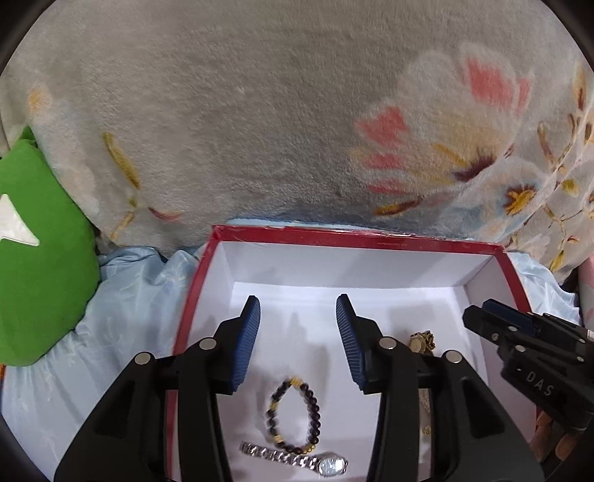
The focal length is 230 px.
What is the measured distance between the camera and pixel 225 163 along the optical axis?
0.19 meters

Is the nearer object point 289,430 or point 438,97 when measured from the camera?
point 438,97

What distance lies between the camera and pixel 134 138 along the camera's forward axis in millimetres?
149

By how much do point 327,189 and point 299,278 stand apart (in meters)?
0.10

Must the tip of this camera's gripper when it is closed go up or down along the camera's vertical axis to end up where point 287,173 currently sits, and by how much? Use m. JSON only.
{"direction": "up", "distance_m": 0.097}

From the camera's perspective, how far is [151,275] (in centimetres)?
24.1

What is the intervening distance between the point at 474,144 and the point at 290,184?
19.1 centimetres

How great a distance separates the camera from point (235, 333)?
0.09 m

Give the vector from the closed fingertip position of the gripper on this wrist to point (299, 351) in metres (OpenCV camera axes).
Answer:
(0.002, 0.074, 0.077)

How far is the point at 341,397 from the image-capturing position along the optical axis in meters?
0.17

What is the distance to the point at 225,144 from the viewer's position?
0.574 feet

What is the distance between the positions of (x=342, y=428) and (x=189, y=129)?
294 mm

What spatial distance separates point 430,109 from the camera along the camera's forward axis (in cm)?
13.8

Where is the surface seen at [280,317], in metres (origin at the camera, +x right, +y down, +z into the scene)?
(-0.018, 0.081, 0.232)

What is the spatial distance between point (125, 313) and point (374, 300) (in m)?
0.29

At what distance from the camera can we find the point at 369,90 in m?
0.14

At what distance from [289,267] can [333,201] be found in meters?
0.08

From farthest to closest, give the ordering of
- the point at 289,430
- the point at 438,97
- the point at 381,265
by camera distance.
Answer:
1. the point at 381,265
2. the point at 289,430
3. the point at 438,97

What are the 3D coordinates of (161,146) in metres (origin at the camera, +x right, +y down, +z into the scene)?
(-0.118, -0.083, 0.162)

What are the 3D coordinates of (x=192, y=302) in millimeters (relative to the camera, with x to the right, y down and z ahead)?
(-76, 45, 150)

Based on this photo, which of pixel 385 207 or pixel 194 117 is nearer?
pixel 194 117

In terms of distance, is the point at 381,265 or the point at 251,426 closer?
the point at 251,426

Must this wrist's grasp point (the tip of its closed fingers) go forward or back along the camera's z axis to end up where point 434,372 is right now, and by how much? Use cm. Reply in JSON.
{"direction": "back", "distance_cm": 6.8}

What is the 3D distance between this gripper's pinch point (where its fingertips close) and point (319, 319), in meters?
0.12

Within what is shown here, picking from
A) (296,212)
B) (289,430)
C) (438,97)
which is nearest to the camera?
(438,97)

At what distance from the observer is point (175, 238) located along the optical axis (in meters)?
0.26

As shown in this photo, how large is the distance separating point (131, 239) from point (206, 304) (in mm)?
184
